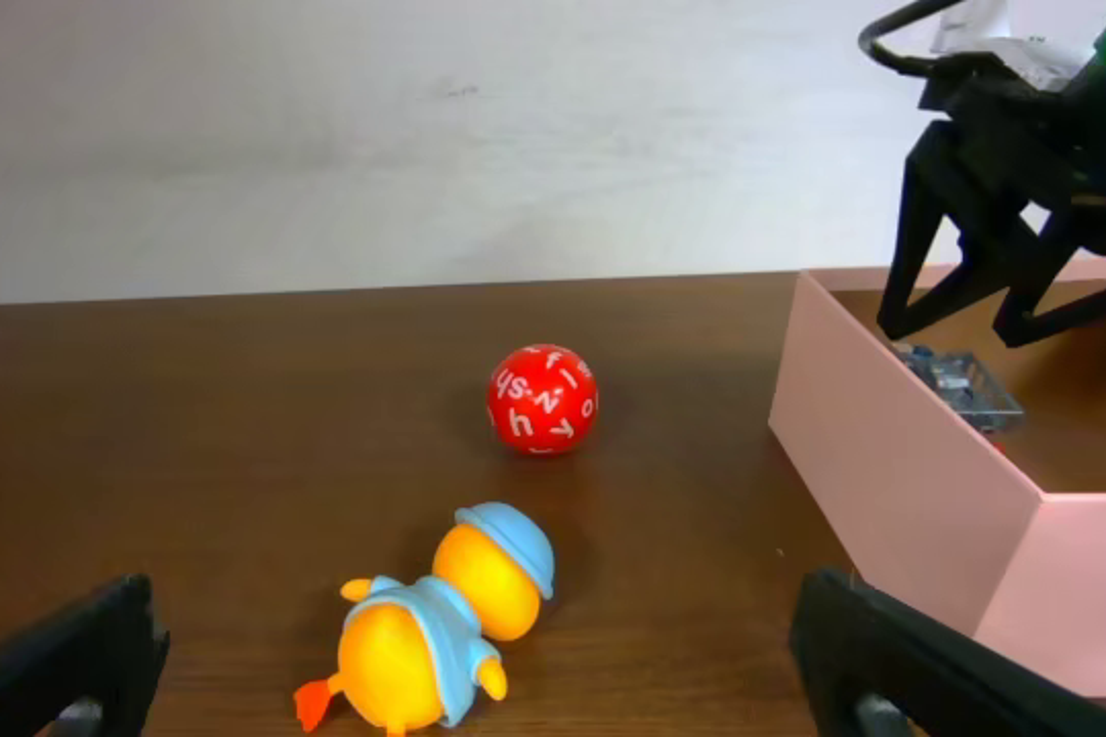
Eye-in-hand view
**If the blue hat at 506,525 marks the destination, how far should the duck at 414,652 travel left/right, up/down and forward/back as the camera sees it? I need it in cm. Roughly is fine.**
3 cm to the right; 3 cm up; 5 cm forward

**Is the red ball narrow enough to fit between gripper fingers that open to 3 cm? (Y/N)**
N

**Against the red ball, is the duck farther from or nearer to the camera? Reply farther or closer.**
closer

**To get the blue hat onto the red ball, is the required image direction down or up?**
up

